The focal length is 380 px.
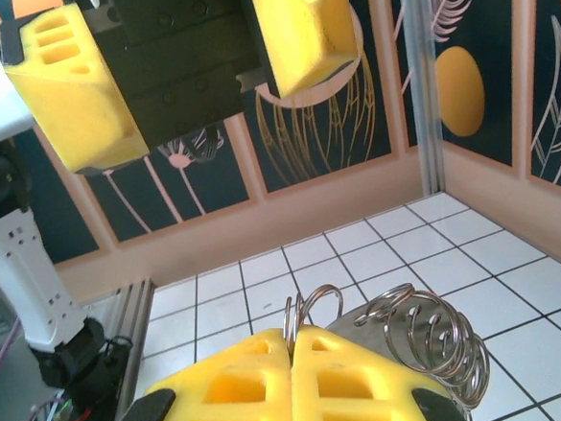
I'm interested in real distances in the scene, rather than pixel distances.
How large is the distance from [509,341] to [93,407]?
1.968ft

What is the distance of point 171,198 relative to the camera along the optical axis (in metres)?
0.828

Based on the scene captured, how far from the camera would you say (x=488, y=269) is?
619 mm

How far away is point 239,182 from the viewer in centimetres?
84.6

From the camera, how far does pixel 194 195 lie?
83.6cm

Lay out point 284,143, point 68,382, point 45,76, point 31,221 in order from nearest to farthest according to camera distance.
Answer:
point 45,76 → point 31,221 → point 68,382 → point 284,143

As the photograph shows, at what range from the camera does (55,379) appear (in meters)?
0.523

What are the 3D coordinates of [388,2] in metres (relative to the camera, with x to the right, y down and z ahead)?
(0.219, -0.419, 0.754)

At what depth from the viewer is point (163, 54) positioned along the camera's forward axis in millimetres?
163

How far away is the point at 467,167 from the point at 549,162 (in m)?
0.221

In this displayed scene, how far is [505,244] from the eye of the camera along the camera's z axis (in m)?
0.664

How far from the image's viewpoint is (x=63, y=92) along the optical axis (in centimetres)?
10.0

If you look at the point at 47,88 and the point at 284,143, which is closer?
the point at 47,88

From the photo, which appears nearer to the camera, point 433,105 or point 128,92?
point 128,92

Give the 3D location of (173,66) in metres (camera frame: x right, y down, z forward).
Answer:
(-0.047, -0.063, 0.166)

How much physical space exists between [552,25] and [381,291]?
1.499 feet

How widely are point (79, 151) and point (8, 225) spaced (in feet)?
1.337

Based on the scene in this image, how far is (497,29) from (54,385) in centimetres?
85.6

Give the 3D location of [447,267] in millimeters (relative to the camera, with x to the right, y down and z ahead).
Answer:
(290, 98, 653)

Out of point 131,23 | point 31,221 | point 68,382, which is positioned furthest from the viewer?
point 68,382

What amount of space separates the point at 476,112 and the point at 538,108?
149 mm

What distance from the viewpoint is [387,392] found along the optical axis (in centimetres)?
6.4

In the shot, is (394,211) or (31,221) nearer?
(31,221)
